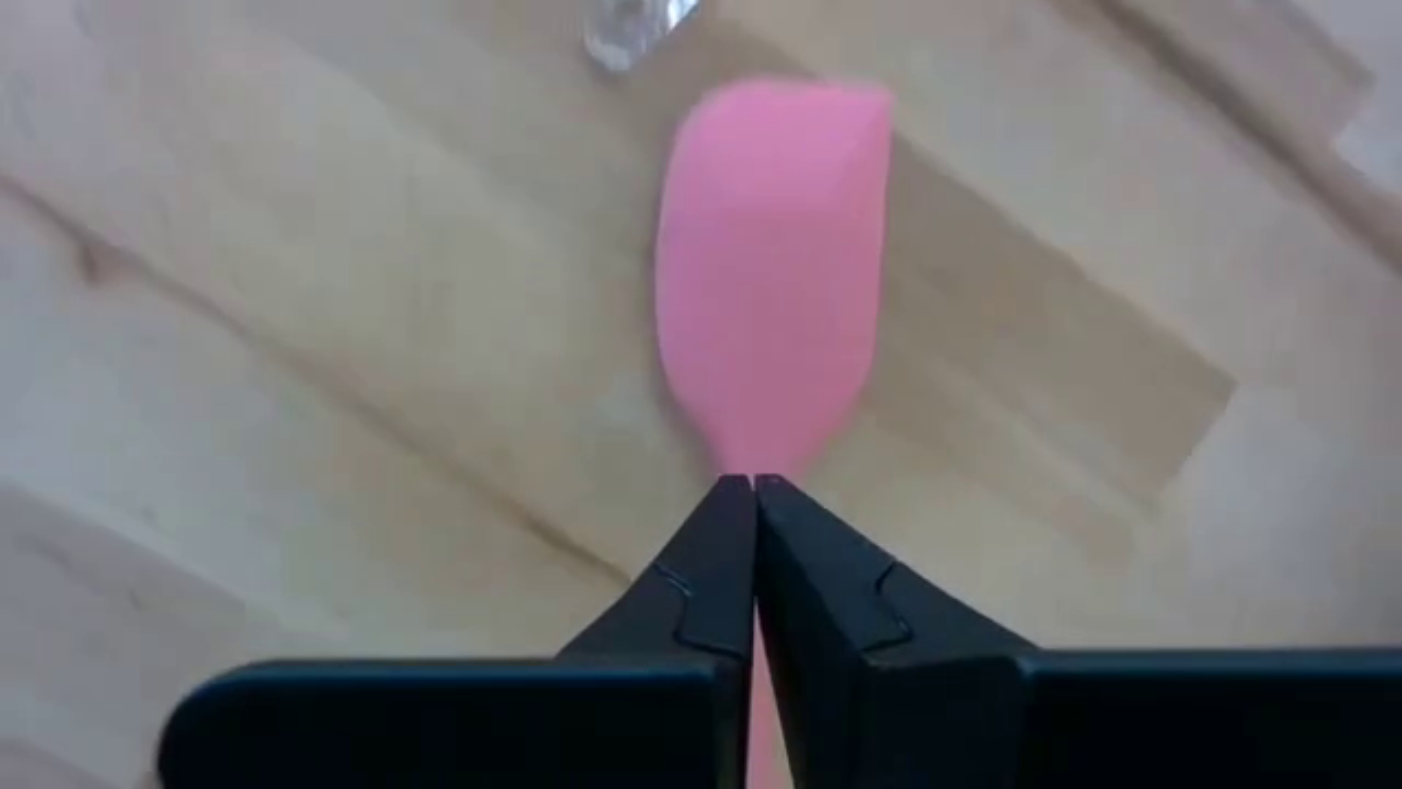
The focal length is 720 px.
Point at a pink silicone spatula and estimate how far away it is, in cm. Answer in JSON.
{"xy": [772, 233], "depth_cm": 12.3}
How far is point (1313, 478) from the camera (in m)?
0.138
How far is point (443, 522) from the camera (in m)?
0.128
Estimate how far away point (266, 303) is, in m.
0.120
